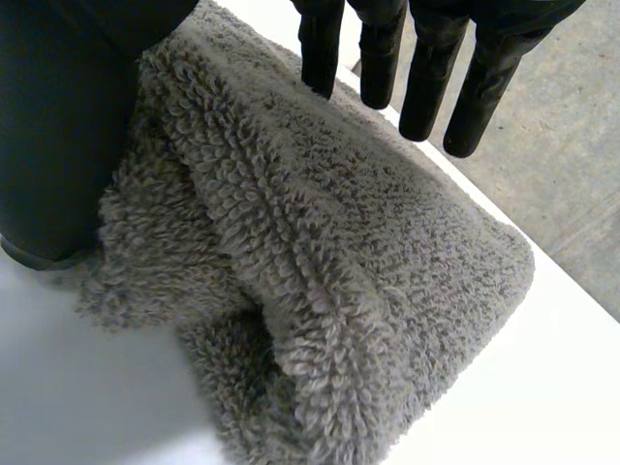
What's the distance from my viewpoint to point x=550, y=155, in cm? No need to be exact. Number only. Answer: 61
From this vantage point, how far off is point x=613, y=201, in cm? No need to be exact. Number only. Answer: 56
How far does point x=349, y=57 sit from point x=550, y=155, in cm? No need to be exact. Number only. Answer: 46
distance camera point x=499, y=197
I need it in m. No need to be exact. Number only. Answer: 0.66
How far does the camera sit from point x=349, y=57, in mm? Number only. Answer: 848
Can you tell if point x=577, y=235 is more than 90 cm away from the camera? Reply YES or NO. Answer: NO
